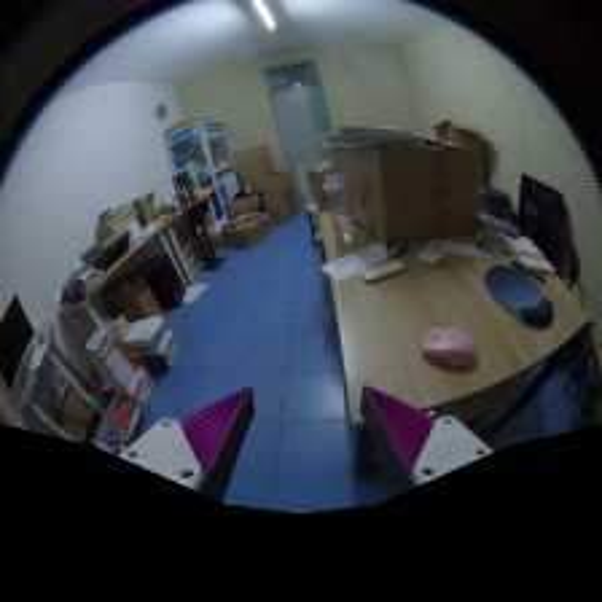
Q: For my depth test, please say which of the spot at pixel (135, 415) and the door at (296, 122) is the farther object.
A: the door at (296, 122)
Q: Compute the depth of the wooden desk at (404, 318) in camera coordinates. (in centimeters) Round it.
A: 43 centimeters
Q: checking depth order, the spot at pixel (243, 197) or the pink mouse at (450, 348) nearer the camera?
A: the pink mouse at (450, 348)
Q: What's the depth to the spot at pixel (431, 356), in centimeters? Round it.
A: 34 centimeters
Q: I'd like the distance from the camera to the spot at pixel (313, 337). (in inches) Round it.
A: 57 inches
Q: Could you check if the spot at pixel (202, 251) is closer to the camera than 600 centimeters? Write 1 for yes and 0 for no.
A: 1
